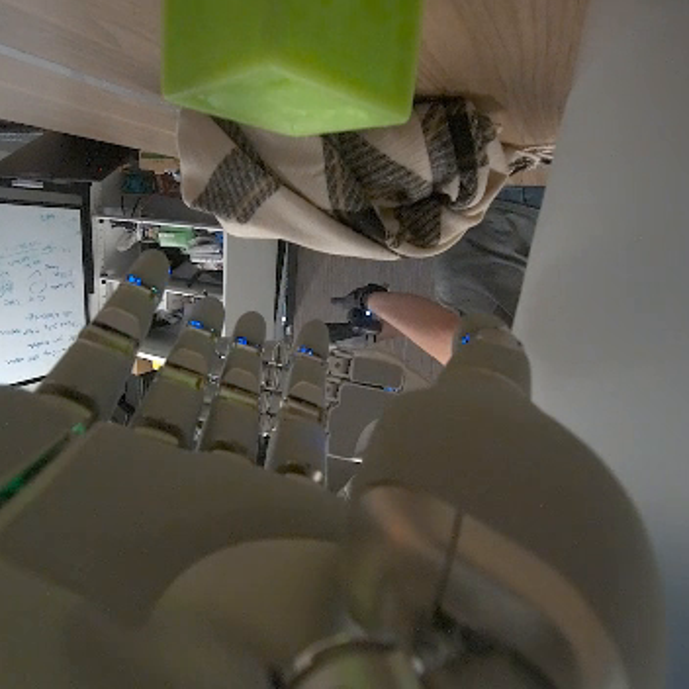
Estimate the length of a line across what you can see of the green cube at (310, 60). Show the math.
Real size ≈ 7.1 cm
Endpoints: (163, 60), (415, 60)
Size in the image = 415 - 163 = 252 px
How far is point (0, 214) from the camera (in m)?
1.577
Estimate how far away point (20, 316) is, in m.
1.685
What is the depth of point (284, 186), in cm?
31.2
